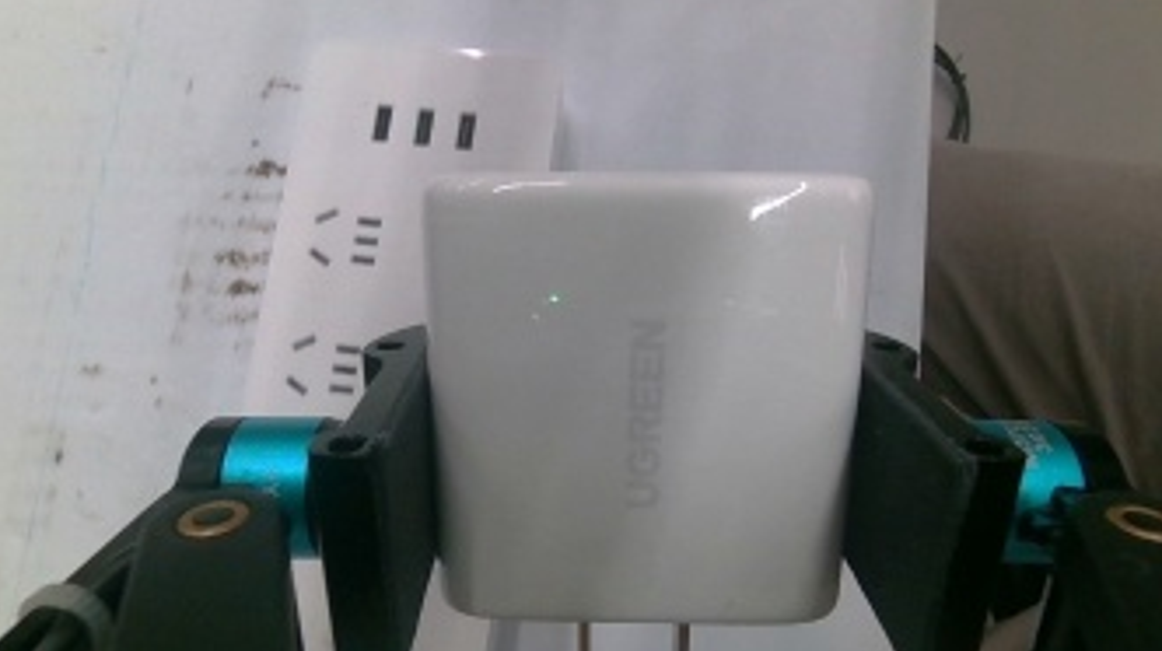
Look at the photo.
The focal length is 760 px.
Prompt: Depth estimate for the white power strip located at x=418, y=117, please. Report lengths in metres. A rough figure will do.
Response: Approximately 0.25 m.

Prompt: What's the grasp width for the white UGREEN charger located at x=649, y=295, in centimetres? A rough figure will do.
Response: Approximately 5 cm.

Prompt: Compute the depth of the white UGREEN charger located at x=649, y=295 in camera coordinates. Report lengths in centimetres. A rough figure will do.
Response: Approximately 9 cm.

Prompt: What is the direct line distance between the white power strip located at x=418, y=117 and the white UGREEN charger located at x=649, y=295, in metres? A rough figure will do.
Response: Approximately 0.18 m.

